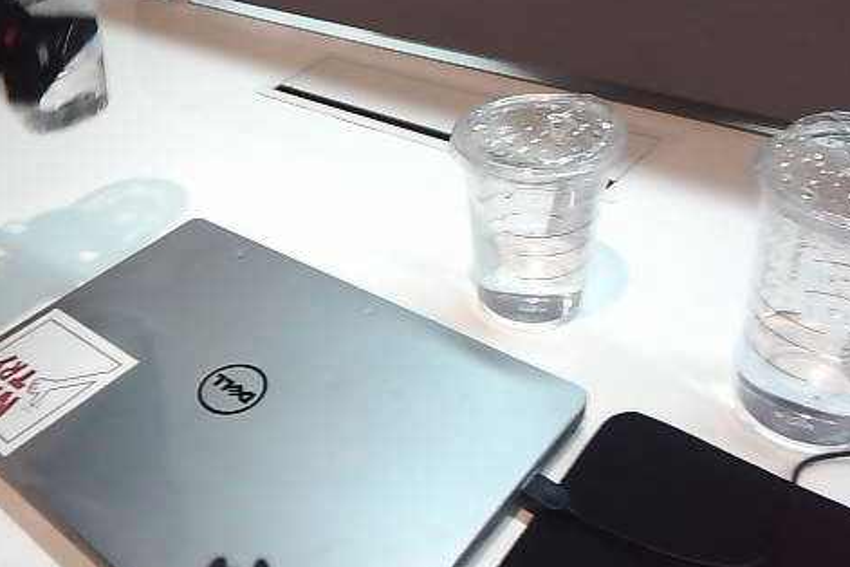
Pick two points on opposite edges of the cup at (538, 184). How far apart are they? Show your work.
Actual size ≈ 13.9 cm
Edges: (538, 94), (538, 324)
Apparent size = 324 - 94 = 230 px
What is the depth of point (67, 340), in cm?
52.5
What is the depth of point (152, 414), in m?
0.464
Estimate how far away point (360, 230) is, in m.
0.628
